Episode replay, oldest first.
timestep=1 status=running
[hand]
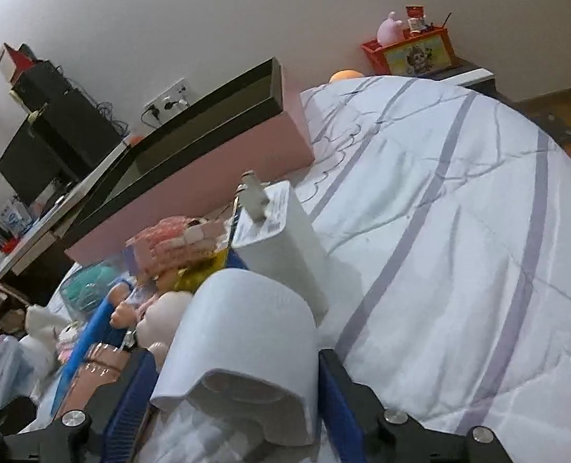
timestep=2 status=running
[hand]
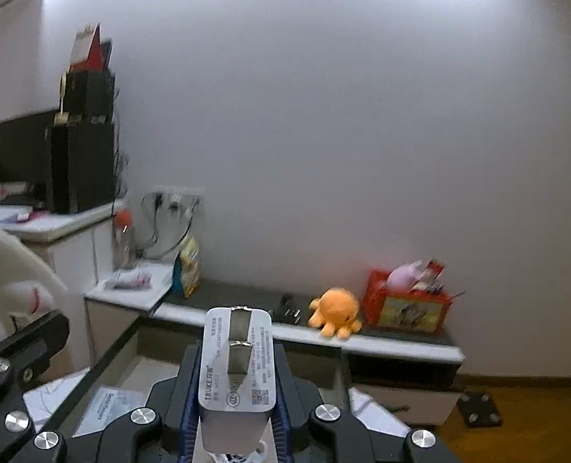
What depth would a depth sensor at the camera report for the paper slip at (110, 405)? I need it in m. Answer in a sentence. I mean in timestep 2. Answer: The scene depth at the paper slip at (110, 405) is 0.251m.
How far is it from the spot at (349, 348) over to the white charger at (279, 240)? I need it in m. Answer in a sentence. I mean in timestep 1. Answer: Going straight from the spot at (349, 348) to the white charger at (279, 240) covers 0.048m.
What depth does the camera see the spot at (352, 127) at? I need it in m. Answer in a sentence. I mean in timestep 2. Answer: In camera coordinates, the spot at (352, 127) has a depth of 1.221m.
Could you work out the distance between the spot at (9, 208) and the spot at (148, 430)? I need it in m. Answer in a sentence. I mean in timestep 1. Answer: Going straight from the spot at (9, 208) to the spot at (148, 430) covers 2.398m.
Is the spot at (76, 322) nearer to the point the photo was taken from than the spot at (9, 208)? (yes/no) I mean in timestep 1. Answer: Yes.
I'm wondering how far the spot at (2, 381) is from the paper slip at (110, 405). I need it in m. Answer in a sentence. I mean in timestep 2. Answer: The spot at (2, 381) lies at a distance from the paper slip at (110, 405) of about 0.247m.
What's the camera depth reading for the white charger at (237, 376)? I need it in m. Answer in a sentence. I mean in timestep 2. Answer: Looking through the camera, the white charger at (237, 376) is about 0.087m away.
